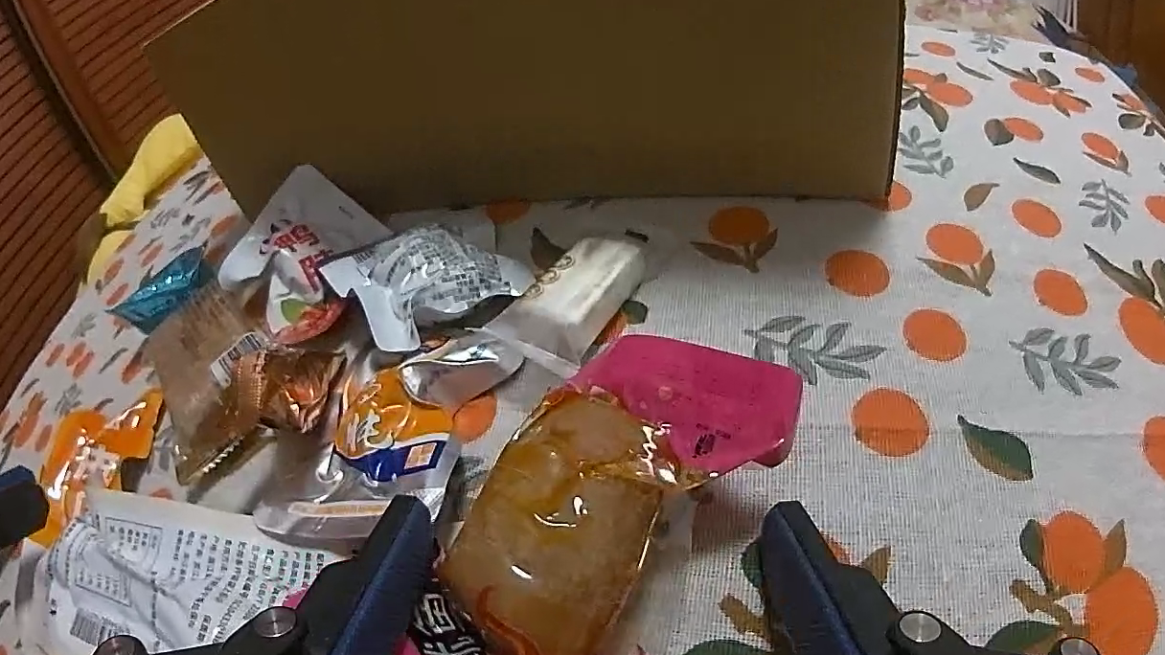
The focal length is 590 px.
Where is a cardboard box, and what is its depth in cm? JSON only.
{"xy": [683, 17], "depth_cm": 15.0}
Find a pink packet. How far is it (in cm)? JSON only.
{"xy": [725, 406], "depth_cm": 11.6}
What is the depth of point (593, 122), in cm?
18.9
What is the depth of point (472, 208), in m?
0.233
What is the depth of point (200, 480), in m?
0.170
